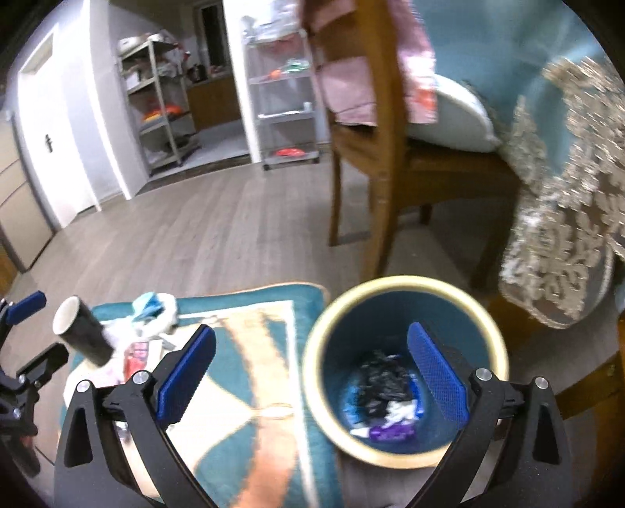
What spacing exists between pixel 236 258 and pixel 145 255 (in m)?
0.497

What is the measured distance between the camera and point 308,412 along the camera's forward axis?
9.38 inches

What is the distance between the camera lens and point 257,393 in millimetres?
262

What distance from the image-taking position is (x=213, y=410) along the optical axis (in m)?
0.246

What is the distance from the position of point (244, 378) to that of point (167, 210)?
124.7cm

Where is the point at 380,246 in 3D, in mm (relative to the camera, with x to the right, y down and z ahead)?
(117, -20, 411)

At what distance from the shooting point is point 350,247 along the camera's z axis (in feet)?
2.619

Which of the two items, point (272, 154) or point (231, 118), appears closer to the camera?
point (272, 154)

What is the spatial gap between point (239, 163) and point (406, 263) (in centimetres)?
135.7

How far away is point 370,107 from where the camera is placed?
0.300 meters

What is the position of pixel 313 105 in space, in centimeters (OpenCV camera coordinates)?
(-0.2, -86.4, 116.5)

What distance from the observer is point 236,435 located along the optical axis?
221 mm

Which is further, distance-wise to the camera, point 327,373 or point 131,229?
point 131,229

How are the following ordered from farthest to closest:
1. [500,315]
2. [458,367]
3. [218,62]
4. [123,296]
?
[218,62] → [123,296] → [500,315] → [458,367]

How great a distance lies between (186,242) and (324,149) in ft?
3.458

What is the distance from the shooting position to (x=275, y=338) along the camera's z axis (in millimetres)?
316

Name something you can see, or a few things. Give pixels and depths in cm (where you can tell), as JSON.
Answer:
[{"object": "bin", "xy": [324, 375]}, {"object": "wood floor", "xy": [195, 235], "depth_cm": 95.2}, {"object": "black paper cup", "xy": [84, 338]}, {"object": "wooden chair", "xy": [375, 156], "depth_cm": 33.9}, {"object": "tissue", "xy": [152, 313], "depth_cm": 32.7}]

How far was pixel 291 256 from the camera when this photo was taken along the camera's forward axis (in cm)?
79.3
